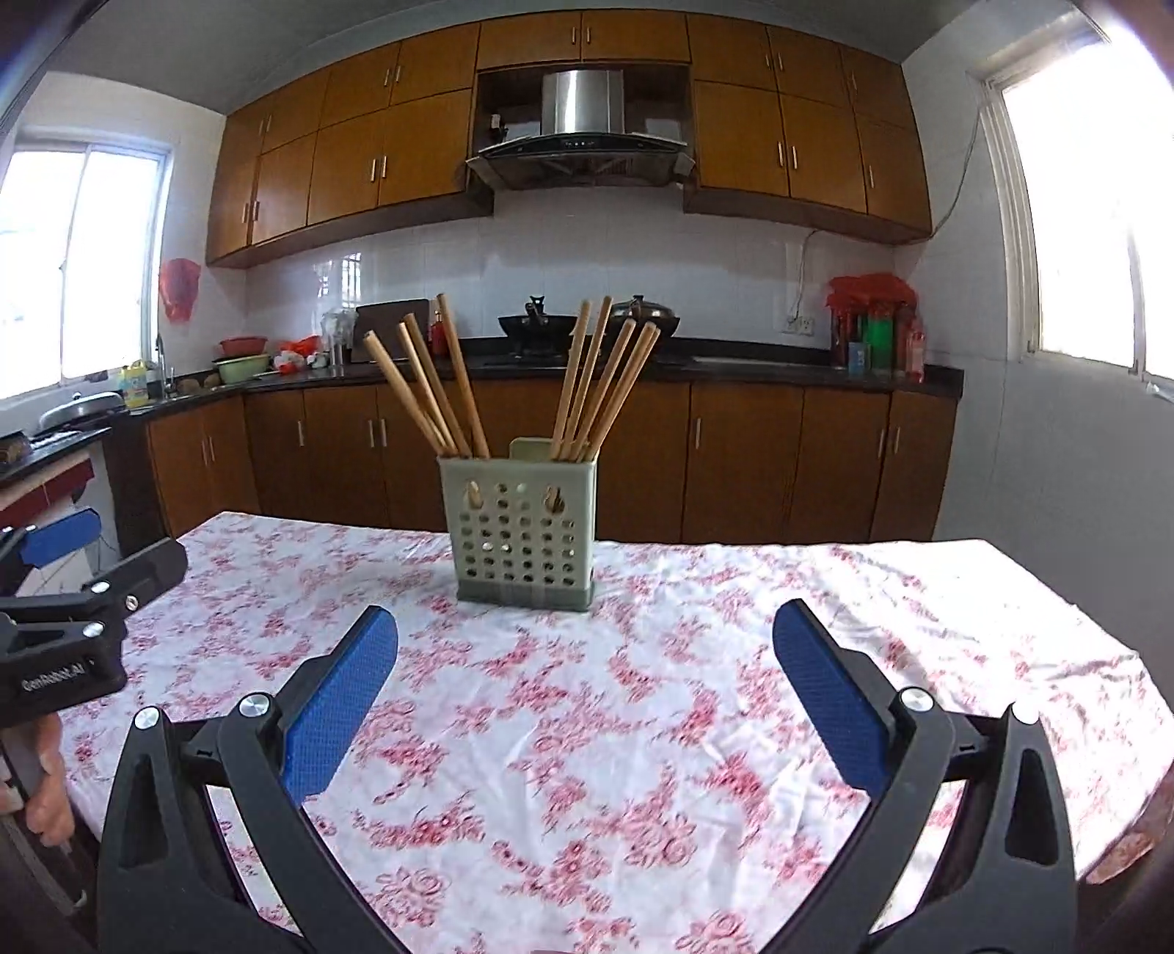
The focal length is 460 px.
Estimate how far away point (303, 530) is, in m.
0.539
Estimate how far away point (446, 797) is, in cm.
20.6
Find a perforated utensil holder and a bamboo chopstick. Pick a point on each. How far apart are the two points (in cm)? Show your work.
Perforated utensil holder: pixel (523, 548), depth ≈ 39.3 cm
Bamboo chopstick: pixel (373, 343), depth ≈ 31.3 cm
Difference across the image ≈ 19.9 cm
Depth difference = 39.3 - 31.3 = 8.0 cm
Distance = sqrt(difference across the image^2 + depth difference^2) = sqrt(19.9^2 + 8.0^2) = 21.4 cm
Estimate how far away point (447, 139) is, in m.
1.427
